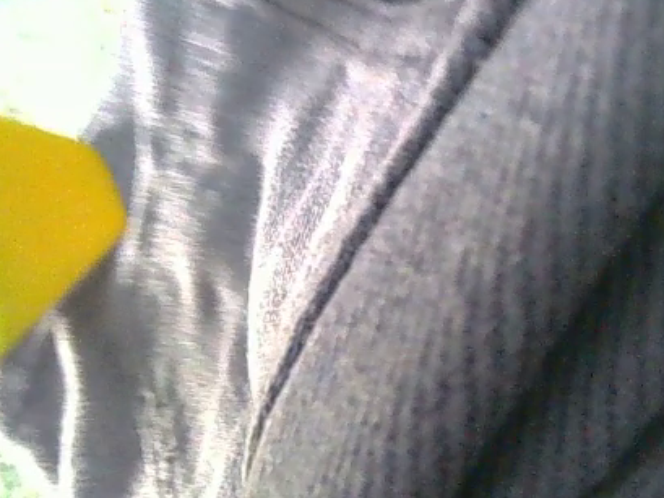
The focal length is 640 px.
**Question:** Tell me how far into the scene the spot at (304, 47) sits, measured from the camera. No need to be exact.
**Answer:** 139 mm

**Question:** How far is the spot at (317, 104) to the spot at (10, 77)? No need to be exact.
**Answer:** 210 mm

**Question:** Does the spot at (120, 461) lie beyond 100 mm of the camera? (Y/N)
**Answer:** Y

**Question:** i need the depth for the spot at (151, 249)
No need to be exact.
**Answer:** 167 mm

